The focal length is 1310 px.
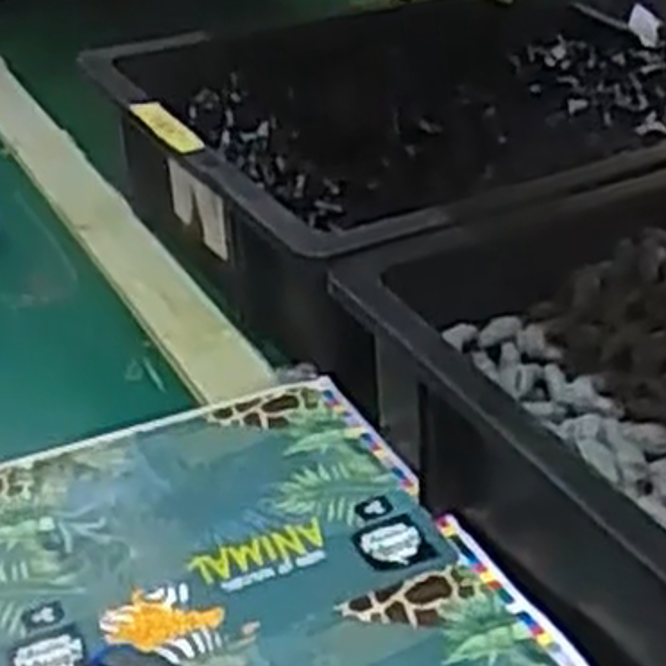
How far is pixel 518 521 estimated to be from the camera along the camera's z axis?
1.836 feet

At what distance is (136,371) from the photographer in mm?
677

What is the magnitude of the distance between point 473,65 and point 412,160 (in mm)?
214

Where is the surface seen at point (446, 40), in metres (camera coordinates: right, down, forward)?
(0.086, -0.221, 0.973)

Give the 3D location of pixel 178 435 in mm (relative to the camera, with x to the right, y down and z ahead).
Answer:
(-74, 48, 626)

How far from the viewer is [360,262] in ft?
1.959

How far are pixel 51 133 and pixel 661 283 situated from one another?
53.1 cm

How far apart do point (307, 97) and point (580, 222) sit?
306 mm

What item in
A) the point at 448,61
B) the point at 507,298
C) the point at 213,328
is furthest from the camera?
the point at 448,61

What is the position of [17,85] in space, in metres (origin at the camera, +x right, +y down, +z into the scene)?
(-0.266, -0.209, 1.080)

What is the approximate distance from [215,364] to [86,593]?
17.2cm

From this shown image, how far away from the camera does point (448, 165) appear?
0.798 metres

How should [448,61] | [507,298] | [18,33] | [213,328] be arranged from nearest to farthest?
[507,298] < [213,328] < [448,61] < [18,33]

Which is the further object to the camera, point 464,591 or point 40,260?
point 40,260

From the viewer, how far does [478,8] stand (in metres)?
0.983

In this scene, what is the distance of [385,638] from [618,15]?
607 millimetres

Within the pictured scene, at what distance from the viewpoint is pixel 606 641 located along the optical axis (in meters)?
0.511

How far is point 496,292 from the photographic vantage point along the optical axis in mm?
619

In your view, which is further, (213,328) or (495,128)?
(495,128)

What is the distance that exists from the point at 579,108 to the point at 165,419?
17.06 inches

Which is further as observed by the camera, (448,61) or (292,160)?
(448,61)

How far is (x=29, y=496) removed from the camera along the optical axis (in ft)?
1.929

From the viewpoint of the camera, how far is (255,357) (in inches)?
26.81
